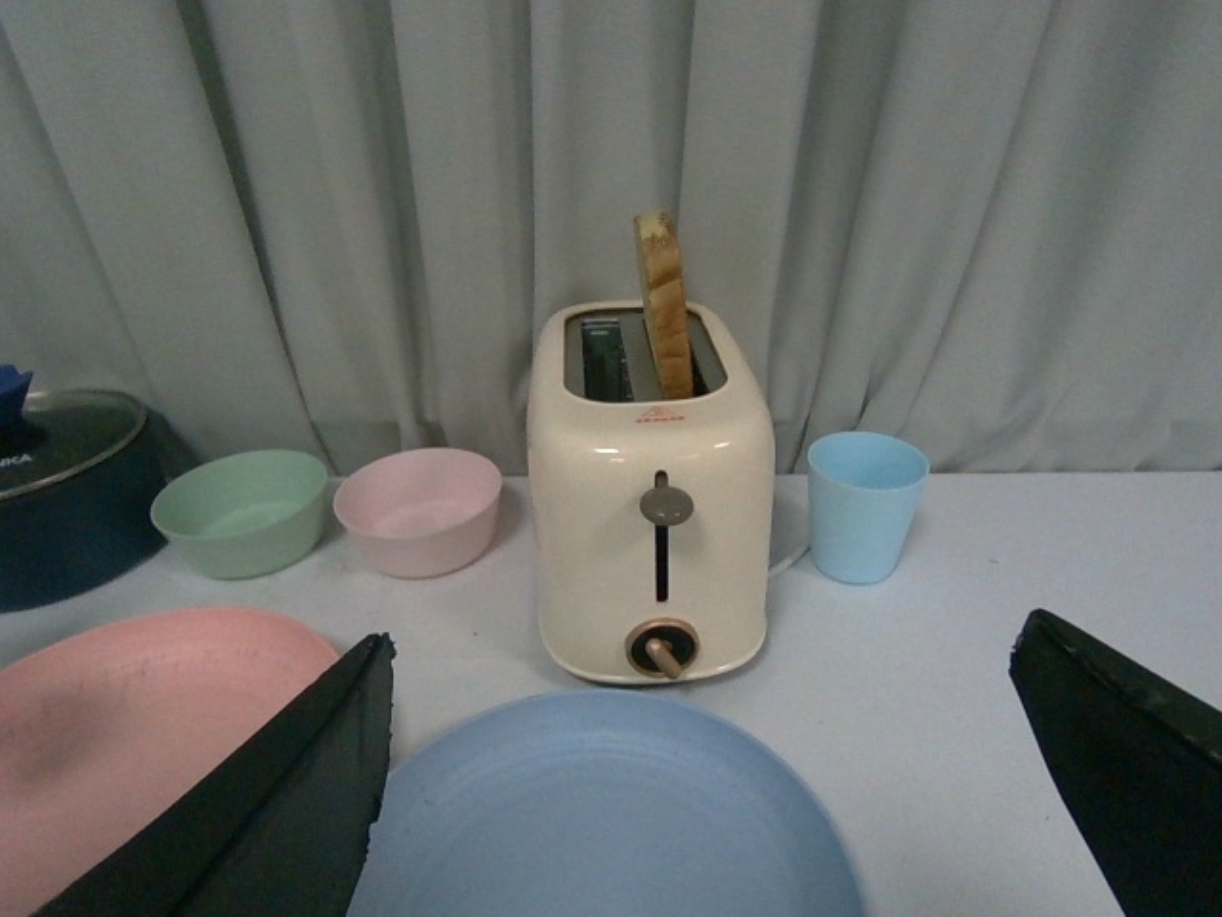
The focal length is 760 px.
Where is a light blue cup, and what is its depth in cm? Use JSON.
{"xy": [863, 505], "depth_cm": 46.7}
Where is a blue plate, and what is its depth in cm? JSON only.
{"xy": [602, 812], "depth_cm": 35.8}
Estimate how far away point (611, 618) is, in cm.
39.3
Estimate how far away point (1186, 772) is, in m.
0.070
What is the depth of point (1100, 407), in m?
0.575
